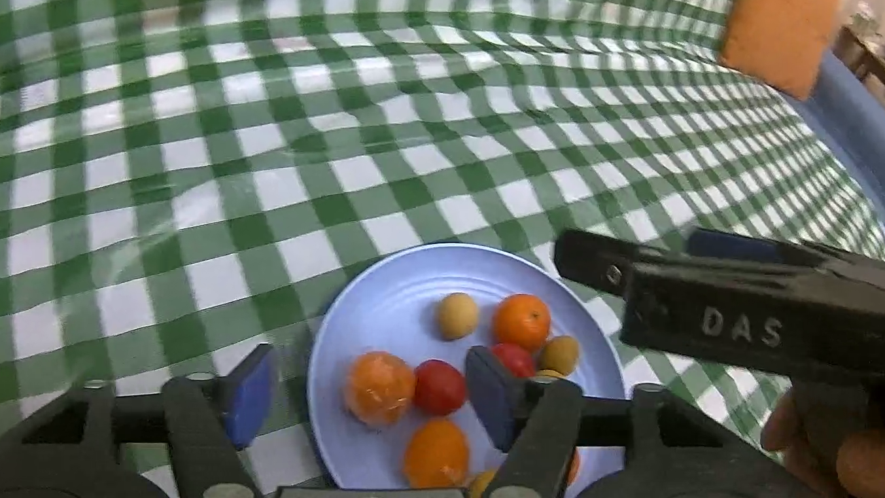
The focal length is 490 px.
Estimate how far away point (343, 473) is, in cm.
21.6
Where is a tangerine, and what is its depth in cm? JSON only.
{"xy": [520, 321], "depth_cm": 27.6}
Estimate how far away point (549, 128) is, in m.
0.443
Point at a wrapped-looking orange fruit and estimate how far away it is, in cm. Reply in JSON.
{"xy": [379, 387], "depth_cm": 23.1}
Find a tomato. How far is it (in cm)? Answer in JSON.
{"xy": [439, 387], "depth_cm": 24.6}
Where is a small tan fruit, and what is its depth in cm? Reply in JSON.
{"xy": [458, 316], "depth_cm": 27.6}
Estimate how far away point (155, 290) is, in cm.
26.9
